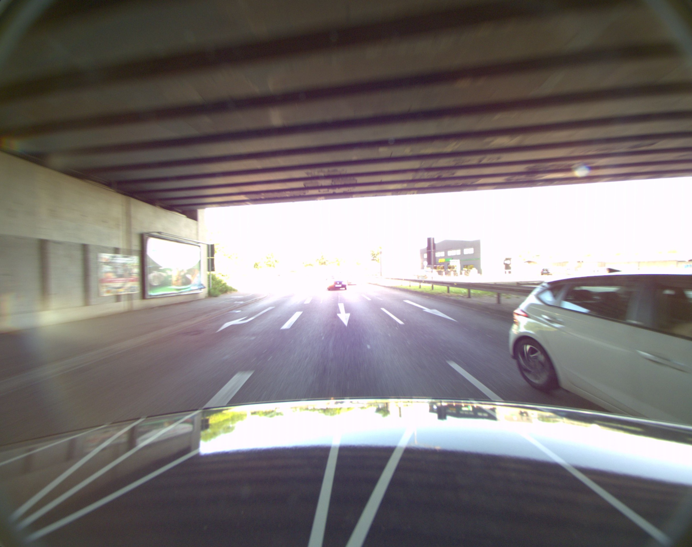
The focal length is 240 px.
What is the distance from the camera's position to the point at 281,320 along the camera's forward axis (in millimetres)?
8860

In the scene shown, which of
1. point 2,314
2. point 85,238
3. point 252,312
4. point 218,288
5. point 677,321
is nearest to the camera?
point 677,321

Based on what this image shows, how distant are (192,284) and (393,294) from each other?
38.6 feet

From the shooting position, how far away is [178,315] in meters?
9.42

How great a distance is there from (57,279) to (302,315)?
7289 millimetres

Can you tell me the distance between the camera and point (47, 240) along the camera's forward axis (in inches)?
272

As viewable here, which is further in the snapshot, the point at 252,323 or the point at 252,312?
the point at 252,312

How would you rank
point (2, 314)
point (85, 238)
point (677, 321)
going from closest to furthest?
point (677, 321)
point (2, 314)
point (85, 238)

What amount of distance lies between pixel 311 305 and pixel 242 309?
11.3 ft

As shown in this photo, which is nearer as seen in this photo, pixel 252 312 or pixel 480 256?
pixel 252 312

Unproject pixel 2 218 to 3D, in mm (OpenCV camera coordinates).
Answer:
(-8507, -1427, 5995)

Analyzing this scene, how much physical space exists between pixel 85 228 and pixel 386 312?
1058 cm

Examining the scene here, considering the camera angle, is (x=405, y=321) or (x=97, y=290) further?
(x=97, y=290)

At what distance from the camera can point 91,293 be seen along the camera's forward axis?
803cm

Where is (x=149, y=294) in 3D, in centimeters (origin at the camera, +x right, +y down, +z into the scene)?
(-837, 77, 1029)

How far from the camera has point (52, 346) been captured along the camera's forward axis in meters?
5.40

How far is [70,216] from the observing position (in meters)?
7.49

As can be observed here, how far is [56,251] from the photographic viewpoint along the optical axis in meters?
7.09

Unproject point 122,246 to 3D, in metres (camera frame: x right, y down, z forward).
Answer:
(-8.55, -1.15, 9.24)

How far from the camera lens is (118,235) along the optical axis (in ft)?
29.7

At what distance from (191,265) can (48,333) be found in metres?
6.85

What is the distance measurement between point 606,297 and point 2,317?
11511 millimetres

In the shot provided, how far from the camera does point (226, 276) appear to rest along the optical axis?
168 feet
